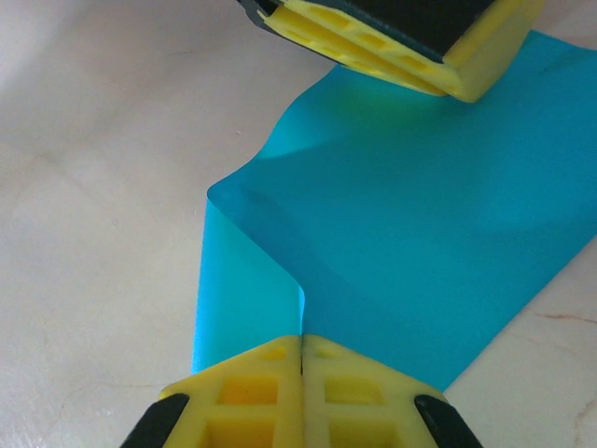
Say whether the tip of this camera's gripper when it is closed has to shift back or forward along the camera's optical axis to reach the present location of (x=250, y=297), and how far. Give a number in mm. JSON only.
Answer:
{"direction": "forward", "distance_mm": 28}

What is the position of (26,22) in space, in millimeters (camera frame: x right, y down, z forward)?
(-200, -149, 269)

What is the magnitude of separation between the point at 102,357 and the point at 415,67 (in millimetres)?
150

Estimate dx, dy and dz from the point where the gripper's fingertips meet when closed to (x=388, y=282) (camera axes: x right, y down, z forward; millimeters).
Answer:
(25, -17, 13)

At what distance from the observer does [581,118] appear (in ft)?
0.323

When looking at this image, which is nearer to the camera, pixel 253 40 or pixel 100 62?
pixel 253 40

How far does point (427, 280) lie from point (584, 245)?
1.51 inches

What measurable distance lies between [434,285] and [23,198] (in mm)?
217

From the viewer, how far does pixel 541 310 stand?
0.090 m

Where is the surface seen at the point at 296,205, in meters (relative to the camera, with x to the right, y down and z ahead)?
(0.000, -0.006, 0.127)

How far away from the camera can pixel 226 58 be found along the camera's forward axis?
16.6 centimetres

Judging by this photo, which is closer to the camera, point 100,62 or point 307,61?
point 307,61

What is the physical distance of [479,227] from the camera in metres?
0.101

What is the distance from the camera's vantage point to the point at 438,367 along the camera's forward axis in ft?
0.312

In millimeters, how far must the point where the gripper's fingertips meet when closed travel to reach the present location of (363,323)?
22

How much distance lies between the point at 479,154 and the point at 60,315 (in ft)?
0.586

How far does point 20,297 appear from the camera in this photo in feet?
0.579

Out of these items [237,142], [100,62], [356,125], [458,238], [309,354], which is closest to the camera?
[309,354]

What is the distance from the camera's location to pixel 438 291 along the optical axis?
10.1 cm

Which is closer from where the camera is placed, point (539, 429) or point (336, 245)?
point (539, 429)

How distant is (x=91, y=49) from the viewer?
0.718 feet

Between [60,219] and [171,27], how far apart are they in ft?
0.376

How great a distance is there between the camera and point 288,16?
99mm

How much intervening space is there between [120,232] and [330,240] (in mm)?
98

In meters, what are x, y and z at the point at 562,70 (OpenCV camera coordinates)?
(0.076, -0.044, 0.104)

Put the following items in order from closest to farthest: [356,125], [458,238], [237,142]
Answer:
[458,238] < [356,125] < [237,142]

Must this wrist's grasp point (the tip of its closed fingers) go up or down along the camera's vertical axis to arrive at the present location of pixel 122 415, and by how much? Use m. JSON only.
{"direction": "down", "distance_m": 0.036}
